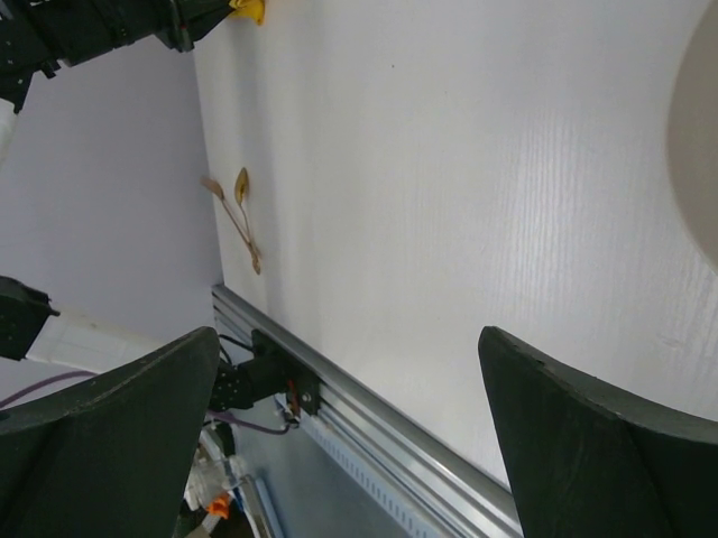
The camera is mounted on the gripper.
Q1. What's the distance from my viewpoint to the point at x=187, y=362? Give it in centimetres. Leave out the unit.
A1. 12.1

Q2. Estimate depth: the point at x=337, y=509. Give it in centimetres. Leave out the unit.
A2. 64.6

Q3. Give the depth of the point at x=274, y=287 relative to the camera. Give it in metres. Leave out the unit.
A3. 0.658

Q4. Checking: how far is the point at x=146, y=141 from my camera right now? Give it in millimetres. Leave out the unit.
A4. 755

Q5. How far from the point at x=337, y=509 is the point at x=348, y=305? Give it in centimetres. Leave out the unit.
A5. 34.5

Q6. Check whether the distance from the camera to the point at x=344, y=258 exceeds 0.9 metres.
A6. No

